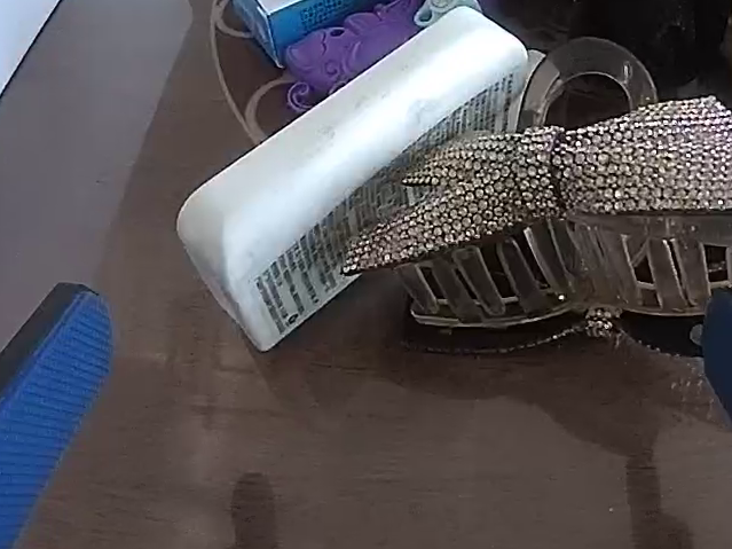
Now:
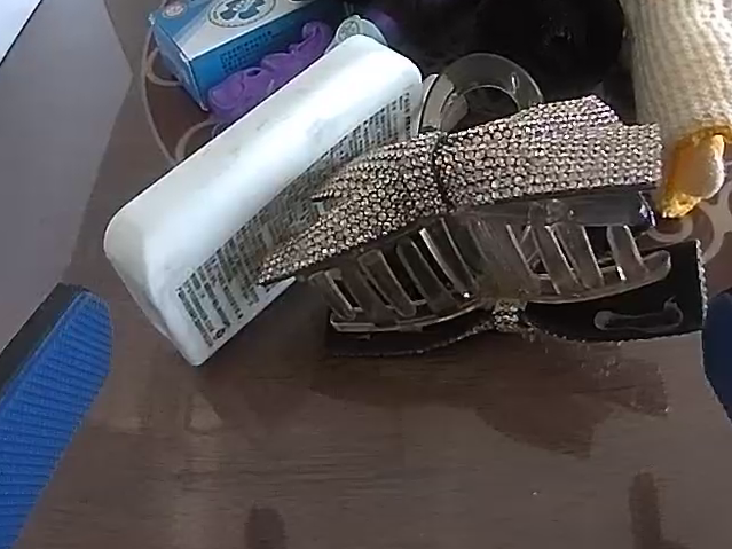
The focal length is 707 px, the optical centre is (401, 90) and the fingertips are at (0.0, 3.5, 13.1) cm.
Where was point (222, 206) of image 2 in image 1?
[312, 190]
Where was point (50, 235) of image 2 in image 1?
[100, 192]
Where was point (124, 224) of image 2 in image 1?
[204, 204]
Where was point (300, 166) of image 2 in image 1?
[397, 148]
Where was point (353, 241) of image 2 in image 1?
[454, 238]
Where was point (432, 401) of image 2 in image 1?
[501, 398]
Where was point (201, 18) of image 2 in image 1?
out of view
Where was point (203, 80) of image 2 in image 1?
[280, 37]
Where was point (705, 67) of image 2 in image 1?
out of view
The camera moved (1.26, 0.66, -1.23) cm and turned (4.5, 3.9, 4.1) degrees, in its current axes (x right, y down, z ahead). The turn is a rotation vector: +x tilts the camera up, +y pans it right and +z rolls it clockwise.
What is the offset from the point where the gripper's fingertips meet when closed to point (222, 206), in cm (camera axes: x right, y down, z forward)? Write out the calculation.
In image 1: (312, 190)
Lens distortion: small
Without the rotation = (312, 190) rotated by (-4.5, -3.9, -4.1) degrees = (271, 257)
Disparity in y = 257 - 206 = 51 px
Pixels from centre = 257 - 90 = 167 px
Depth = (focal length · move down - pixels from centre · move ahead) / disparity = (707 · 0.66 - 167 · (-1.23)) / 51 = (466.62 - (-205.41)) / 51 = 672.03 / 51 = 13.2 cm
Right of the camera = (x - centre x) · depth / focal length = (222 - 401) · 13.2 / 707 = -3.3 cm
Down from the camera = (y - centre y) · depth / focal length = (206 - 90) · 13.2 / 707 = 2.2 cm
Offset = (right, down, depth) - fingertips = (-3.3, 2.2, 13.2) - (0.0, 3.5, 13.1) = (-3.3, -1.3, 0.1) cm
Is that point where the fingertips would close? maybe
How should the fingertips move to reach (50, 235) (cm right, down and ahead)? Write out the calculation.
In image 1: (100, 192)
Lens distortion: too large to triangulate
Depth by eye ≈ 19.8 cm
Right of the camera ≈ -10.9 cm
Down from the camera ≈ 4.5 cm
Offset = (right, down, depth) - fingertips = (-10.9, 4.5, 19.8) - (0.0, 3.5, 13.1) = (-10.9, 1.0, 6.7) cm
Is that point where the fingertips would close? no
